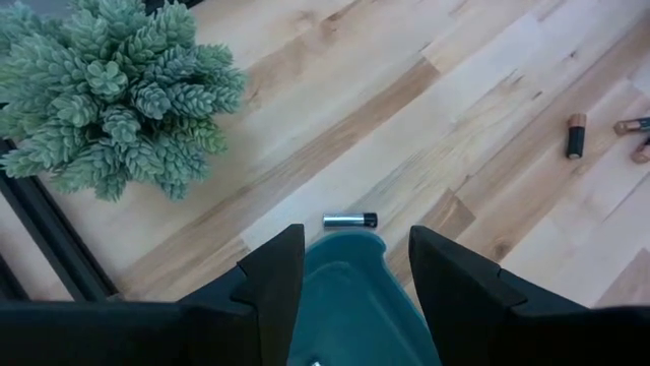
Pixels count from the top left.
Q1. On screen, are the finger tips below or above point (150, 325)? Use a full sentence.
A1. In the photo, the finger tips are above point (150, 325).

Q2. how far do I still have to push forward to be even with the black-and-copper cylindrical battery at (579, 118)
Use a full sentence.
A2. The along-axis distance from the fingertips to the black-and-copper cylindrical battery at (579, 118) works out to 25.9cm.

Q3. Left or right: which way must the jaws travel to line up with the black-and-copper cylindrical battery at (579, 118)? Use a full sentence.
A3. The black-and-copper cylindrical battery at (579, 118) is positioned to the gripper's right.

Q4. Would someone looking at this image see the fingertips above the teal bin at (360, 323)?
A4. Yes.

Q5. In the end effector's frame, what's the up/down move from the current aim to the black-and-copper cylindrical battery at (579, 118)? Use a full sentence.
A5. Looking through the wrist camera, the vertical separation between the gripper's forward line and the black-and-copper cylindrical battery at (579, 118) is 0.5cm up.

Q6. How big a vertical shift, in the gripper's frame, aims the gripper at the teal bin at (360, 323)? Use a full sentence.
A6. To bring the jaws onto the teal bin vertically in the wrist view, the gripper should travel 15.4cm down.

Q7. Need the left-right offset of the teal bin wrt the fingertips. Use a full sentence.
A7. The horizontal offset in the image from the tool tip to the teal bin is 1.7cm to the right.

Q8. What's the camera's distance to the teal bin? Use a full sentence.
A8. The z-distance from the camera to the teal bin is 28.5cm.

